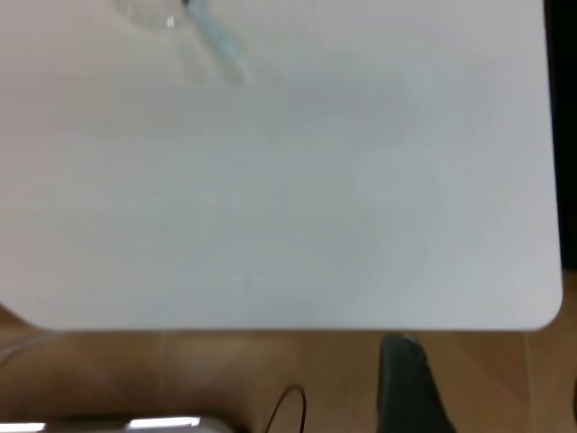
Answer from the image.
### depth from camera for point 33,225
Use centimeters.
That's 42.0 cm.

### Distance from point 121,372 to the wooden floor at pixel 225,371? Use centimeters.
About 8.6 cm apart.

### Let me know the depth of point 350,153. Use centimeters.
Estimated at 44.6 cm.

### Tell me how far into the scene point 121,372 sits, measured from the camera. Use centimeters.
The depth is 45.7 cm.

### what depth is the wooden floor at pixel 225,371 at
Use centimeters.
I'd say 46.2 cm.

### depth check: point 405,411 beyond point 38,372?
Nope.

